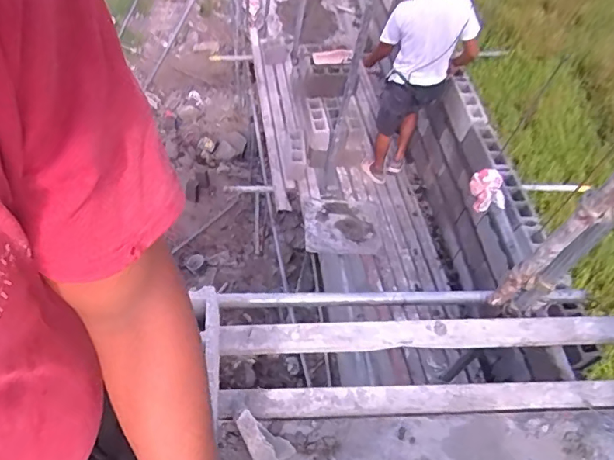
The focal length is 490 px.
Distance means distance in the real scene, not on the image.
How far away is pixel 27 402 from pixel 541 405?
1528mm

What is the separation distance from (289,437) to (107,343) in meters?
1.086

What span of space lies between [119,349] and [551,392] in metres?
1.502

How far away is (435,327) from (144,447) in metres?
1.314

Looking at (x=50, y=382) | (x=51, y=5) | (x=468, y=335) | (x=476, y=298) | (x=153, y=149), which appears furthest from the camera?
(x=476, y=298)

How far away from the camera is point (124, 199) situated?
273 mm

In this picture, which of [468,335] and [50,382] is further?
[468,335]

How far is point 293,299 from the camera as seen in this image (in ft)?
5.492

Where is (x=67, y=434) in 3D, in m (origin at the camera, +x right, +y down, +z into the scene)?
(-0.180, 0.154, 0.340)

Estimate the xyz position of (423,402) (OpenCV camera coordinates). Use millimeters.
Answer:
(336, 509, 1416)

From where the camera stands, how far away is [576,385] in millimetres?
1546

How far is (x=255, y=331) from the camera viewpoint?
144.0cm

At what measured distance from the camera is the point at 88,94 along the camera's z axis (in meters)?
0.224

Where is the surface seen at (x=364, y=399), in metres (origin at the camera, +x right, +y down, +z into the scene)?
(0.163, 0.495, 1.390)

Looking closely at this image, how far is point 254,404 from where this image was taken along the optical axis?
133.5 centimetres

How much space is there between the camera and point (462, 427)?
1411 millimetres

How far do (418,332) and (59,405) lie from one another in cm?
134.1

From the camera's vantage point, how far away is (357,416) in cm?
136.5

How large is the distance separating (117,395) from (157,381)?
47mm

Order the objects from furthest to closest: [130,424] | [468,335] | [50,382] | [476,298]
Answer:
[476,298]
[468,335]
[130,424]
[50,382]

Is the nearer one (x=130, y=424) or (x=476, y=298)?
(x=130, y=424)

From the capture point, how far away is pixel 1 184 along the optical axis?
0.196m
